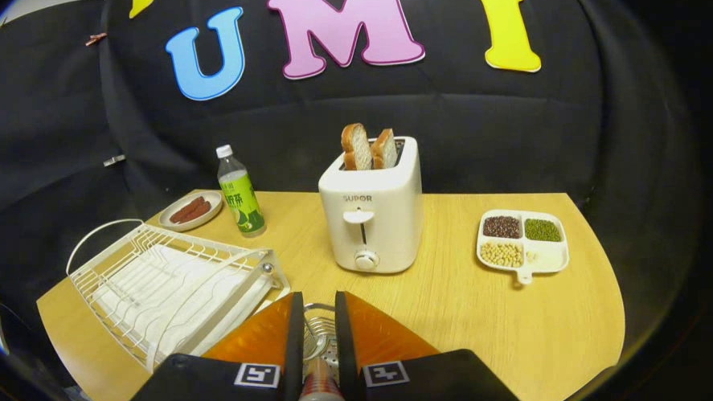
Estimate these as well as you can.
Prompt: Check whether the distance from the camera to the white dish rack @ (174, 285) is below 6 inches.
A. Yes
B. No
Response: B

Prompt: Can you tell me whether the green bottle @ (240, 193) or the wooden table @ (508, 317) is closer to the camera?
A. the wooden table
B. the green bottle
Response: A

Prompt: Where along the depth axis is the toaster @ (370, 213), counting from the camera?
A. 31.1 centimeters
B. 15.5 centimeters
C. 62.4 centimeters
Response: A

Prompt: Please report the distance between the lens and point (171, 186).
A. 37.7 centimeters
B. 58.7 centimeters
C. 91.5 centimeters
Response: C

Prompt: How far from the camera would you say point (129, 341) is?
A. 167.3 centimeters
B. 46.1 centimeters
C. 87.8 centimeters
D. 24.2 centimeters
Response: D

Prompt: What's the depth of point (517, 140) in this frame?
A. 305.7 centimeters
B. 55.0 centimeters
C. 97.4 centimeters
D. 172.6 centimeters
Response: B

